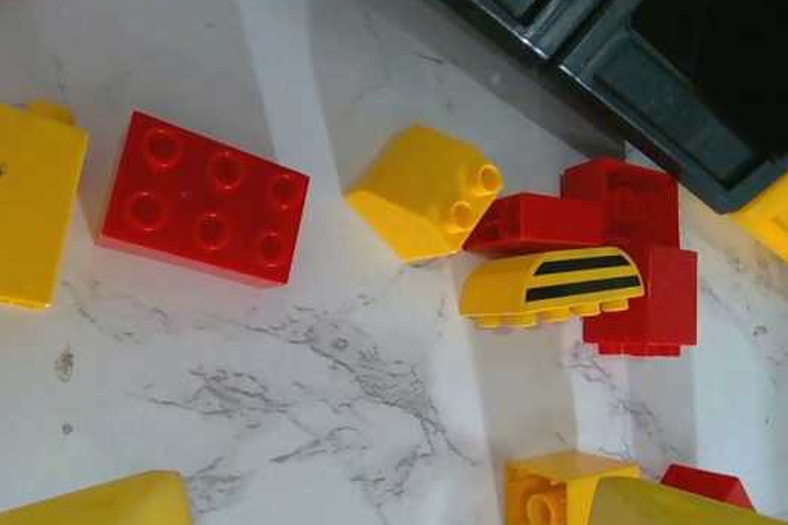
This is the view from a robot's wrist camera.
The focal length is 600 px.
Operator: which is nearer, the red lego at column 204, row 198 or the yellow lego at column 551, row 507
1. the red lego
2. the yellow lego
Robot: 1.
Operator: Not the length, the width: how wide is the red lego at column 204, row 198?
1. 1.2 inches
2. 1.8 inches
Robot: 1.
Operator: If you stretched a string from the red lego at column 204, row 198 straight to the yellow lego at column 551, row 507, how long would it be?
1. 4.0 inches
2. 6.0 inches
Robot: 2.
